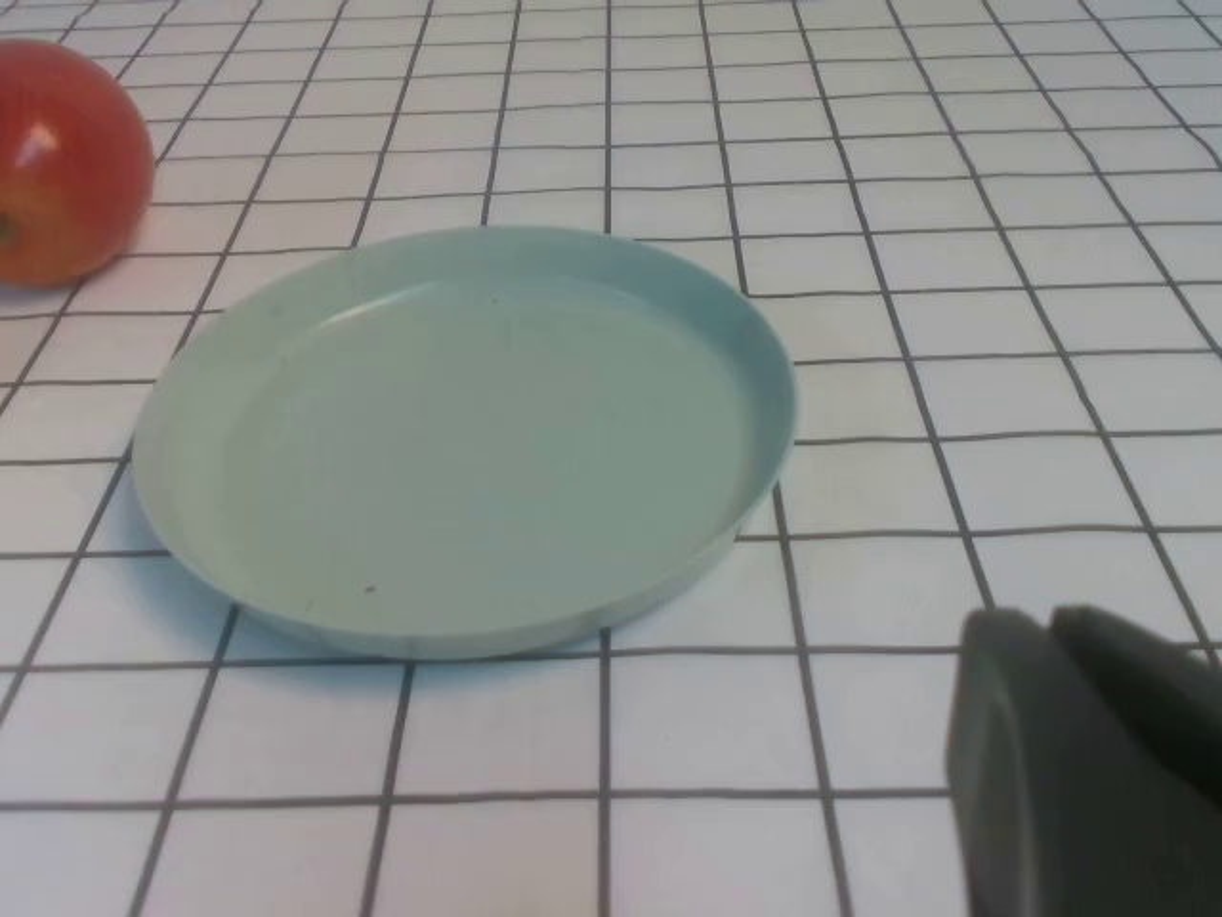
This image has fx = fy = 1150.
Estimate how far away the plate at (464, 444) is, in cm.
32.8
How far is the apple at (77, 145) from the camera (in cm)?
42.0
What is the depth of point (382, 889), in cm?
24.5
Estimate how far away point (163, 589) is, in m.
0.32
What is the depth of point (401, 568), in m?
0.31
